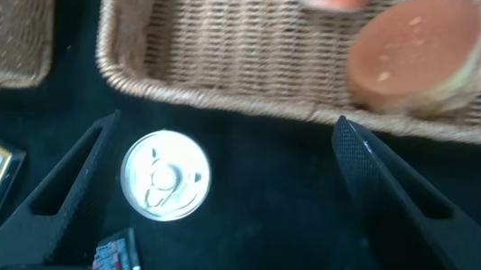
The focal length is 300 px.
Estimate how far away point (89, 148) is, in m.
0.107
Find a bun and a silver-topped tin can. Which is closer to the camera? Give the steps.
Bun: at (422, 53), depth: about 16.7 cm
Silver-topped tin can: at (163, 176), depth: about 21.7 cm
Compare the depths: 16.7 < 21.7
Answer: bun
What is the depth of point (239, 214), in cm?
24.8
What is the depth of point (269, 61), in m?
0.232
